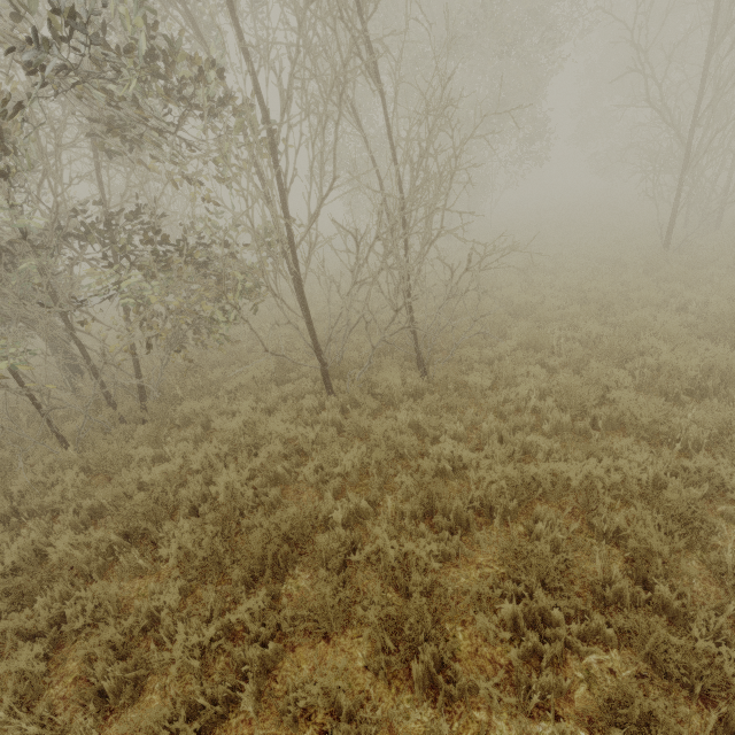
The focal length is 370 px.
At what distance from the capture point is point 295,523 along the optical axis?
4375 mm

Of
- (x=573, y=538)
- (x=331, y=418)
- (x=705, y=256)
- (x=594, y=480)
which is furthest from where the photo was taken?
(x=705, y=256)

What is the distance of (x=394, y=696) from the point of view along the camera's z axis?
3.05 m

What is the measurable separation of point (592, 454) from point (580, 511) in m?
1.13

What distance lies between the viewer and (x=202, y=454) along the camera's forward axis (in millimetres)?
5605

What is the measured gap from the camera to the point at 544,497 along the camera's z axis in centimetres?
458

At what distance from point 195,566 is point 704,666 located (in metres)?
4.83

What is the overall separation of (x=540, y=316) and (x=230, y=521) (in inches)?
310

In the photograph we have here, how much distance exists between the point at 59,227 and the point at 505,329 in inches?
358

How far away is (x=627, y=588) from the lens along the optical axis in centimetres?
323

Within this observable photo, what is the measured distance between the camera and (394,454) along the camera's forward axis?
5211 mm

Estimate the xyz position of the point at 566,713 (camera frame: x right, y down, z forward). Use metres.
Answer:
(1.39, 2.41, 2.55)

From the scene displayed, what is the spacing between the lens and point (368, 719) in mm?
2820

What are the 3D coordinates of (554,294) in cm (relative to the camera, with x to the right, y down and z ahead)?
(534, -209, 1052)

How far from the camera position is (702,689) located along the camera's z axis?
2768mm

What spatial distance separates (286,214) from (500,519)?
207 inches

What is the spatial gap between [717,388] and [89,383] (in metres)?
12.9

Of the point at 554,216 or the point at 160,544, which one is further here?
the point at 554,216

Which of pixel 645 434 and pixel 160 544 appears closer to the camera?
pixel 160 544

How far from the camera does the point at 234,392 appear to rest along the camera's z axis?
310 inches

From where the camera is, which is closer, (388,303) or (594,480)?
(594,480)

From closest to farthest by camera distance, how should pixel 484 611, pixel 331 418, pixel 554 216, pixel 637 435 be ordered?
pixel 484 611 → pixel 637 435 → pixel 331 418 → pixel 554 216
